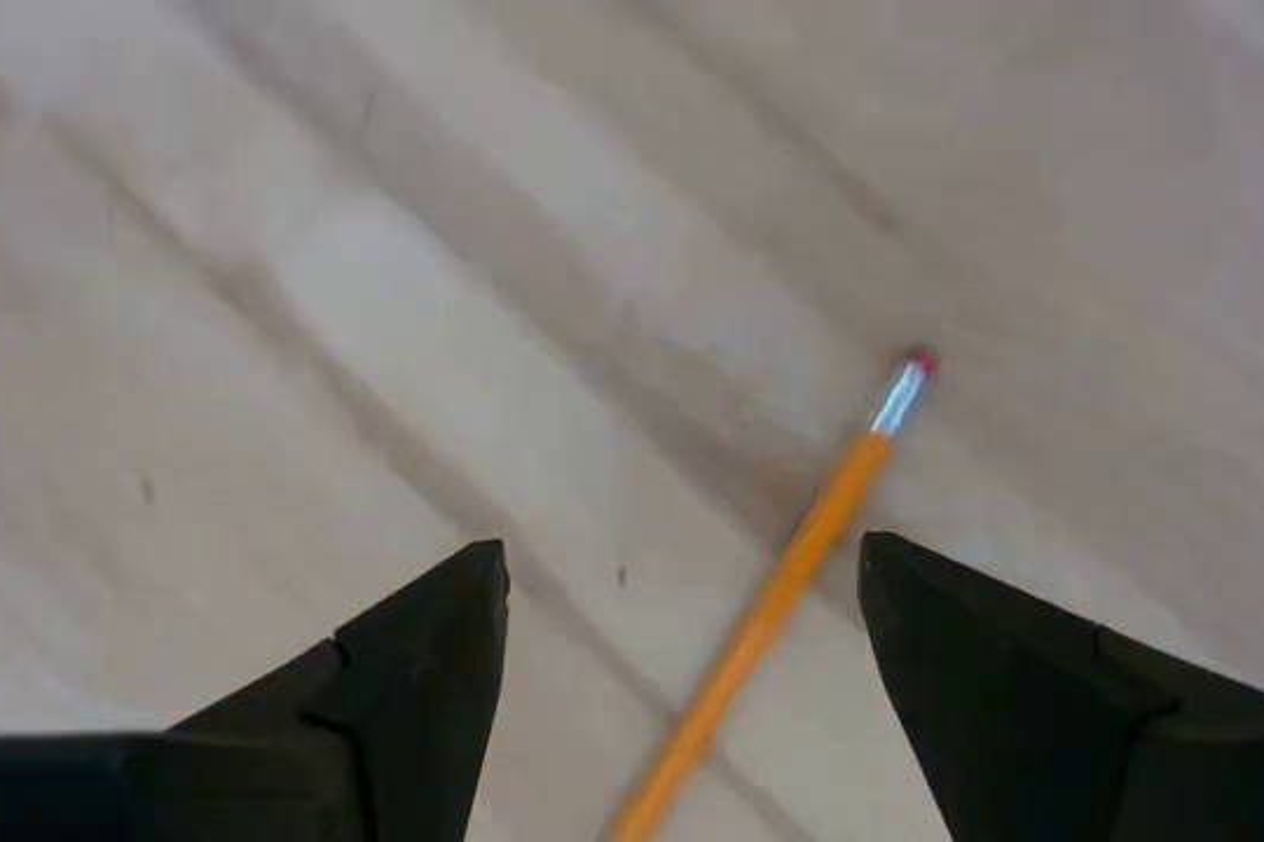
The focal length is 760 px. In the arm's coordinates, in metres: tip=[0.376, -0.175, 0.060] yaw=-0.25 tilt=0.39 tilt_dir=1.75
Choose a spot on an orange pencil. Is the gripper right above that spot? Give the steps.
Orange pencil: at (778, 595)
Where the gripper would land: (702, 515)
Offset right in the image: about 0.017 m
Offset up in the image: about -0.017 m
Image right, in the arm's axes = (cos(yaw), sin(yaw)) = (cos(-0.25), sin(-0.25)) = (0.969, -0.247)
Image up, in the arm's axes = (-sin(yaw), cos(yaw)) = (0.247, 0.969)
Move = offset right * image right + offset up * image up = 0.017 * (0.969, -0.247) + (-0.017) * (0.247, 0.969) = (0.012, -0.021) m
Goal = tip + move = (0.376, -0.175) + (0.012, -0.021) = (0.388, -0.196) m
Length of the move = sqrt(0.012^2 + (-0.021)^2) = 0.024 m
Lined up (within 0.02 m)? 0.024 >= 0.02, so no
